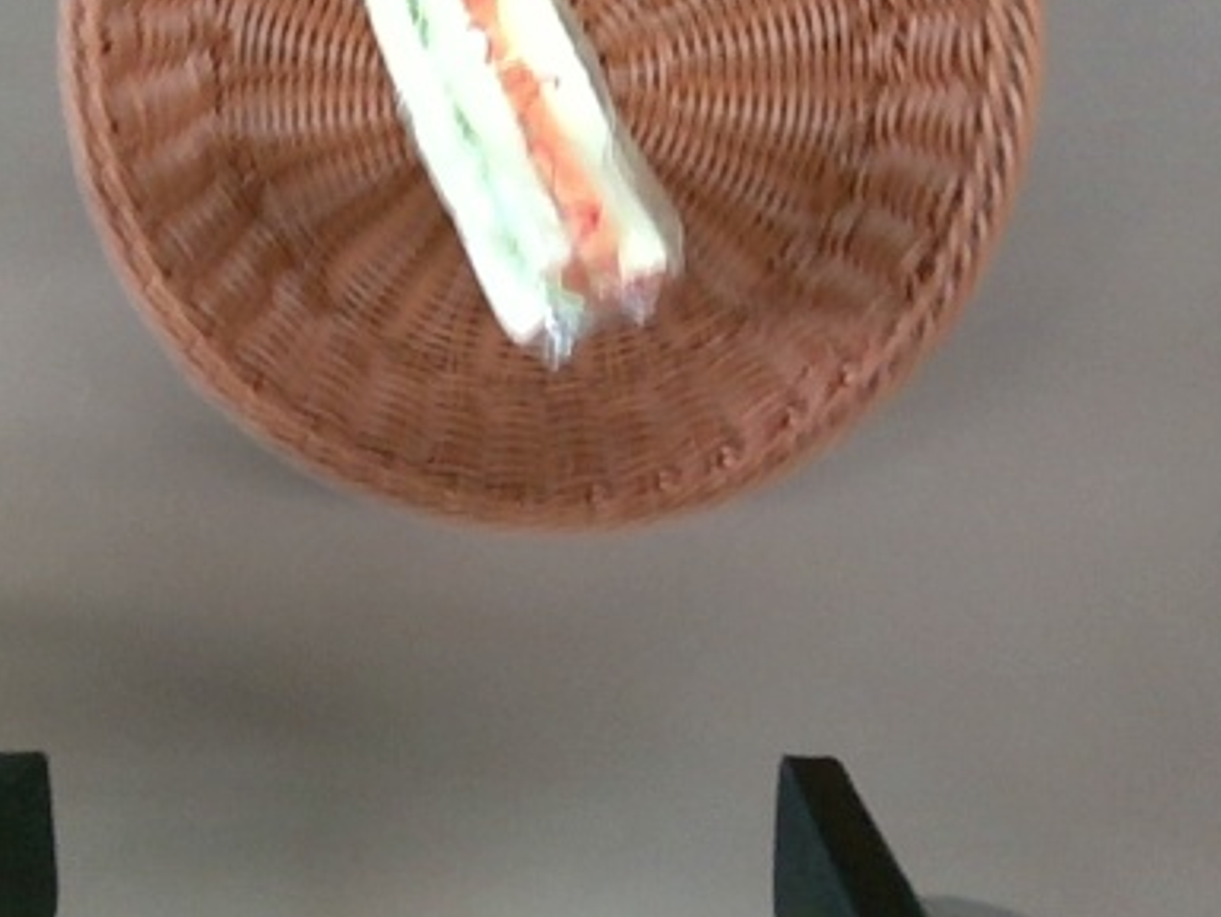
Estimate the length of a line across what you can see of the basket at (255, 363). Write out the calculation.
Real size: about 29.1 cm
Opposite edges: (61, 63), (1038, 63)
Apparent size = 1038 - 61 = 977 px
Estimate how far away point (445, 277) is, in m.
0.436
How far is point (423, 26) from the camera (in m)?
0.354
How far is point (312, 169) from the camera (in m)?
0.425
